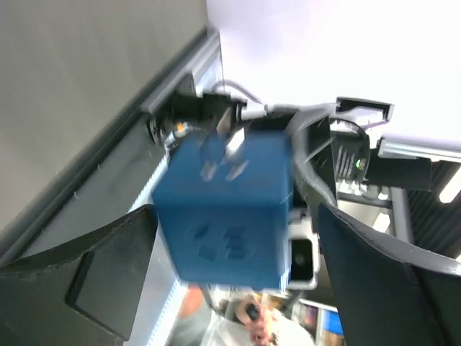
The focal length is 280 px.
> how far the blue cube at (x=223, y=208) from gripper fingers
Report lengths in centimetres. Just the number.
3.5
